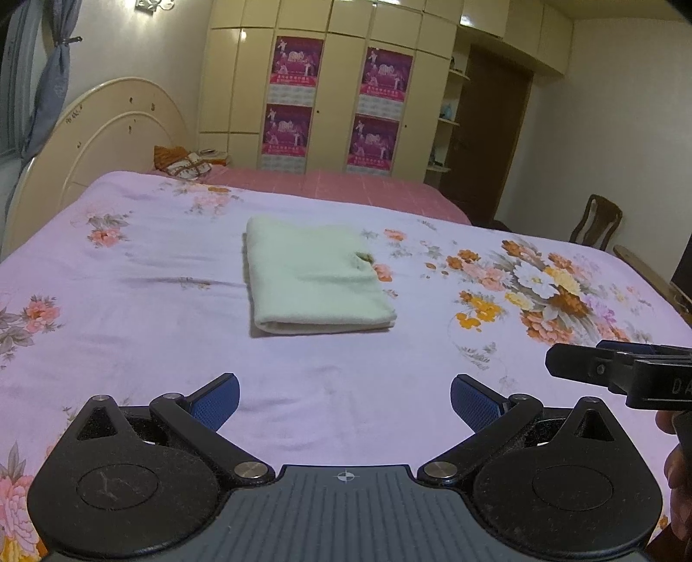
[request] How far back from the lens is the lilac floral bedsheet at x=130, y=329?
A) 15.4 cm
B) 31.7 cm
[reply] B) 31.7 cm
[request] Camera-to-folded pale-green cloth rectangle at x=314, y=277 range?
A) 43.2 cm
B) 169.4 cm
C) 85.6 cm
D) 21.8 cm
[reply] A) 43.2 cm
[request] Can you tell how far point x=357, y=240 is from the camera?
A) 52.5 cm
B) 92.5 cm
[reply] A) 52.5 cm
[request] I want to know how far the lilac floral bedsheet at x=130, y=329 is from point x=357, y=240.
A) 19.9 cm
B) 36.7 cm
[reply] B) 36.7 cm
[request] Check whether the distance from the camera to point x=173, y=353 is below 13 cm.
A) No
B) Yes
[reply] A) No
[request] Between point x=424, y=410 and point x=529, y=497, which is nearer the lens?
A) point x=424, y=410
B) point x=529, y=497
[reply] B) point x=529, y=497
